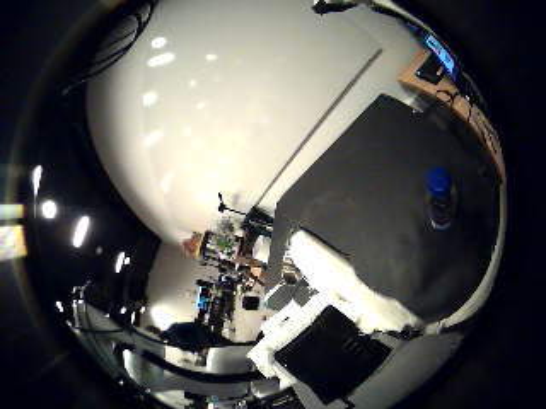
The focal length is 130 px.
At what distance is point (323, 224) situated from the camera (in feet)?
1.901

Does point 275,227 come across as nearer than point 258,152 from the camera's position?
No

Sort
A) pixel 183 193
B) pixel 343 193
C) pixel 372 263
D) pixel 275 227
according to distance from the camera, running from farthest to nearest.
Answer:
pixel 183 193
pixel 275 227
pixel 343 193
pixel 372 263

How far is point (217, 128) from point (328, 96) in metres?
0.720

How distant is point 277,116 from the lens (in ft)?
2.260

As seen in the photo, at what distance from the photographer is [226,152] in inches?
37.44

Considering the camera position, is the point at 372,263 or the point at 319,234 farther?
the point at 319,234

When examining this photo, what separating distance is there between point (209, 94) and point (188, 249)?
2.656m

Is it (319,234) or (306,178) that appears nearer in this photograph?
(319,234)

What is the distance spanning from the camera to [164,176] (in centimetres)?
127.2

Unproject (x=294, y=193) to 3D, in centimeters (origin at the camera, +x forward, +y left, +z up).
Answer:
(100.2, -18.6, 6.5)

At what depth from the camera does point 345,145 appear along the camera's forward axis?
0.616 meters

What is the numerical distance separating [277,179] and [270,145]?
0.319 m

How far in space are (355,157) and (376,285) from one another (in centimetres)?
51.8

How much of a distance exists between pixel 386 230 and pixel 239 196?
50.14 inches

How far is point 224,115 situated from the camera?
2.333 feet

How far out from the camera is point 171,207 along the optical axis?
6.057 feet

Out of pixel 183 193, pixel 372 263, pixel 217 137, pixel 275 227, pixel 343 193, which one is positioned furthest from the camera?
pixel 183 193

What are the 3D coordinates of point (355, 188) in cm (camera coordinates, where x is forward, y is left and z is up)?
(46.9, -34.4, 5.4)

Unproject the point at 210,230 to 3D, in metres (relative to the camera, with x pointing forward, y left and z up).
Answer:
(2.333, 1.127, -0.554)

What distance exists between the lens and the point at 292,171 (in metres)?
0.999

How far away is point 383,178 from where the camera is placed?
0.358 m

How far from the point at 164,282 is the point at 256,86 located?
261.15 inches
